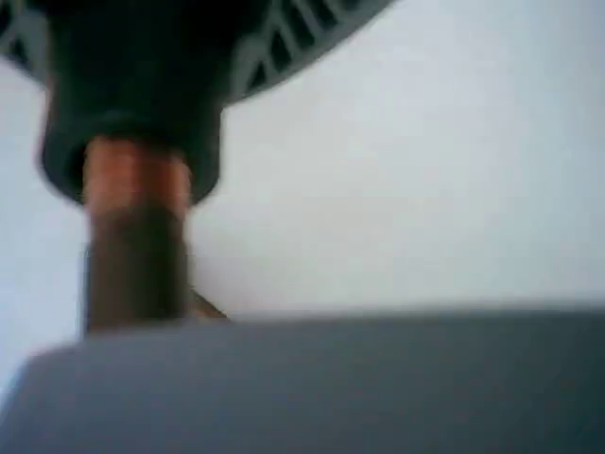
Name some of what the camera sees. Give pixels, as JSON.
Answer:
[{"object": "black sleeve", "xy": [133, 85]}, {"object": "copper shaft", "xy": [137, 237]}]

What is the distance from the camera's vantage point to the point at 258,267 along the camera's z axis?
0.247 m
